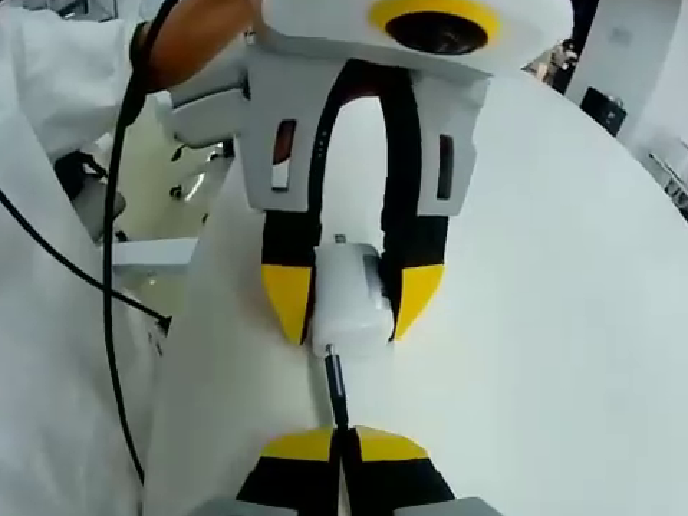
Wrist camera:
pixel (447, 410) camera range = 13.5 centimeters
pixel (299, 273) camera depth = 12.3 centimeters
closest between pixel (165, 289) and pixel (344, 201) = pixel (344, 201)
farthest of pixel (206, 105) and pixel (514, 499) = pixel (206, 105)
pixel (177, 102) depth = 94.8 centimeters
